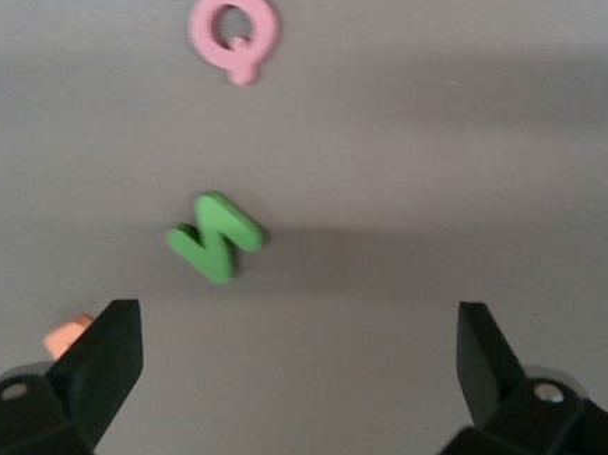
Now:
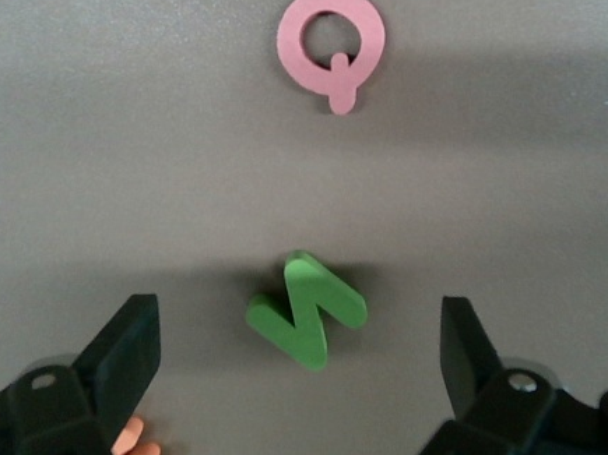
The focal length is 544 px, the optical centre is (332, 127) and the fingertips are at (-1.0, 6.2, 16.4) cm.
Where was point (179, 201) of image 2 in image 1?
[118, 149]
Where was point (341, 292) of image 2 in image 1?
[239, 222]
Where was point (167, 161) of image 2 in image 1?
[109, 117]
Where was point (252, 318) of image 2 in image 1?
[170, 240]
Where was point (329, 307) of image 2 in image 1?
[229, 234]
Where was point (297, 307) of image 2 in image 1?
[204, 233]
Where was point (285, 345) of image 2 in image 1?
[196, 262]
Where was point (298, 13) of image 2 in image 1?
[206, 5]
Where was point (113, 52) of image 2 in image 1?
[70, 31]
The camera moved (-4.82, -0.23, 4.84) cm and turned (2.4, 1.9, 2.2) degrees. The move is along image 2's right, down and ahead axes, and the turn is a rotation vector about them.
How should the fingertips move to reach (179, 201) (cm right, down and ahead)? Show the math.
Match in image 1: (118, 149)
Lens distortion: small
With the camera's turn undone = (118, 149) rotated by (-2.4, -1.9, -2.2) degrees = (98, 181)
Disparity in x = 98 − 179 = -81 px
Pixels from centre = 98 − 332 = -234 px
Depth = (focal length × move right − pixels from centre × move ahead) ÷ disparity = (544 × (-4.82) − (-234) × 4.84) ÷ (-81) = (-2622.08 − (-1132.56)) ÷ (-81) = -1489.52 ÷ (-81) = 18.4 cm
Right of the camera = (x − centre x) × depth ÷ focal length = (179 − 332) × 18.4 ÷ 544 = -5.2 cm
Down from the camera = (y − centre y) × depth ÷ focal length = (201 − 127) × 18.4 ÷ 544 = 2.5 cm
From the fingertips = (right, down, depth) − fingertips = (-5.2, 2.5, 18.4) − (-1.0, 6.2, 16.4) = (-4.2, -3.7, 2.0) cm
Between the fingers? no
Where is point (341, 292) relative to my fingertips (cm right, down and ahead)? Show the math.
Match in image 1: (239, 222)
Lens distortion: small
With the camera's turn undone = (239, 222) rotated by (-2.4, -1.9, -2.2) degrees = (224, 250)
Disparity in x = 224 − 341 = -117 px
Pixels from centre = 224 − 332 = -108 px
Depth = (focal length × move right − pixels from centre × move ahead) ÷ disparity = (544 × (-4.82) − (-108) × 4.84) ÷ (-117) = (-2622.08 − (-522.72)) ÷ (-117) = -2099.36 ÷ (-117) = 17.9 cm
Right of the camera = (x − centre x) × depth ÷ focal length = (341 − 332) × 17.9 ÷ 544 = 0.3 cm
Down from the camera = (y − centre y) × depth ÷ focal length = (292 − 127) × 17.9 ÷ 544 = 5.4 cm
From the fingertips = (right, down, depth) − fingertips = (0.3, 5.4, 17.9) − (-1.0, 6.2, 16.4) = (1.3, -0.8, 1.5) cm
Between the fingers? no
